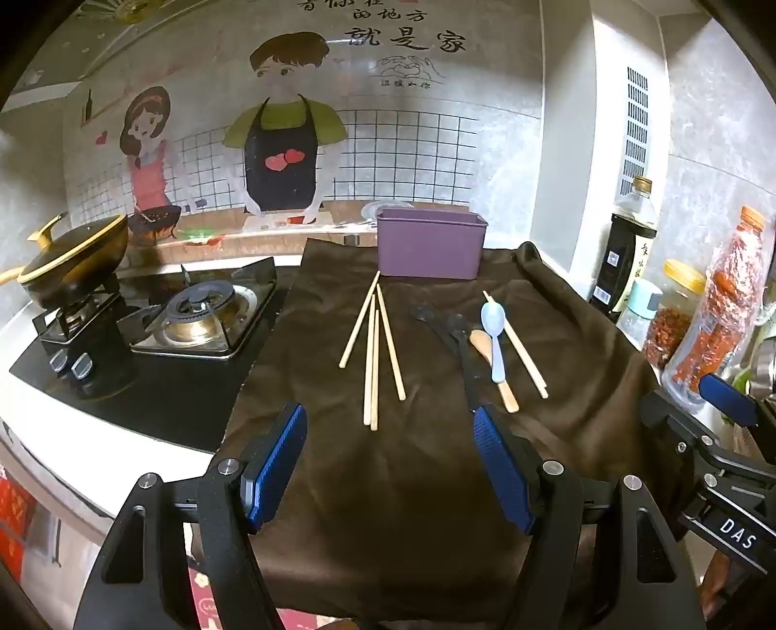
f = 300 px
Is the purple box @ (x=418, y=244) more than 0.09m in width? yes
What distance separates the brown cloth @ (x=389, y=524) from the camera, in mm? Its depth is about 179mm.
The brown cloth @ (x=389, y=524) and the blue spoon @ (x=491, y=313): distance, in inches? That's roughly 12.2in.
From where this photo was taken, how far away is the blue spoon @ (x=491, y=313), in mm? The blue spoon @ (x=491, y=313) sits about 404mm away.
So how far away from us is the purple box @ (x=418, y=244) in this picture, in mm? About 481mm from the camera.
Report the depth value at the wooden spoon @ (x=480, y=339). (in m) It's roughly 0.366m from the lens.
